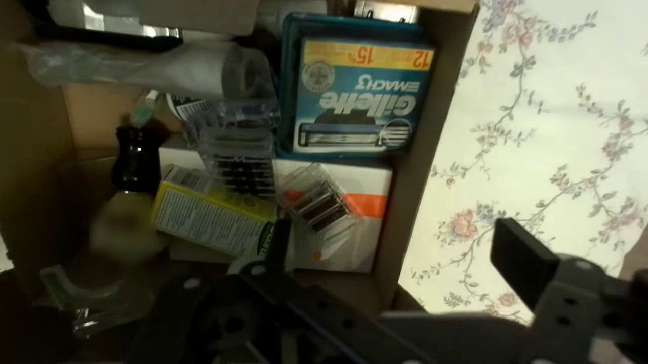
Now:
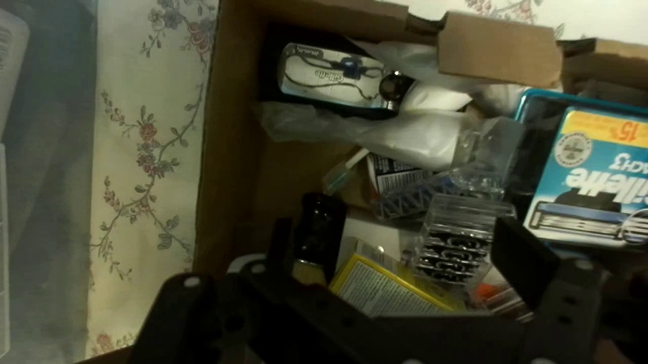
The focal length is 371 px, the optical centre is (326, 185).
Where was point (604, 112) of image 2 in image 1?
[340, 40]
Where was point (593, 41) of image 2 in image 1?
out of view
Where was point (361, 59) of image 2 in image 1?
out of view
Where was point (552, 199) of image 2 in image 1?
[312, 120]
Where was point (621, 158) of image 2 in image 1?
[364, 79]
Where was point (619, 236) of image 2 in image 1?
[379, 143]
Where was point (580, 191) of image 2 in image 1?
[335, 111]
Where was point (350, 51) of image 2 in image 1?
out of view
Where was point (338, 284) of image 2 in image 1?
[157, 209]
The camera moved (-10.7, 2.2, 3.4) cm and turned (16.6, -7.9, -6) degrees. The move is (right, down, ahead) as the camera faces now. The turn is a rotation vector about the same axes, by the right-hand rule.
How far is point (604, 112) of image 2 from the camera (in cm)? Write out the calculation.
In image 1: (340, 40)
Lens distortion: small
Corrected for the turn = (340, 40) rotated by (-16.6, 7.9, 6) degrees = (398, 158)
Parallax in x = 398 - 604 = -206 px
Pixels from centre = 398 - 326 = 72 px
Depth = (focal length * move right - pixels from centre * move ahead) / parallax = (371 * (-10.7) - 72 * 3.4) / (-206) = (-3969.7 - 244.8) / (-206) = -4214.5 / (-206) = 20.5 cm
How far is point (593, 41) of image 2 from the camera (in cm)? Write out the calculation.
In image 1: out of view, so can't triangulate
Estimated depth ≈ 17.5 cm
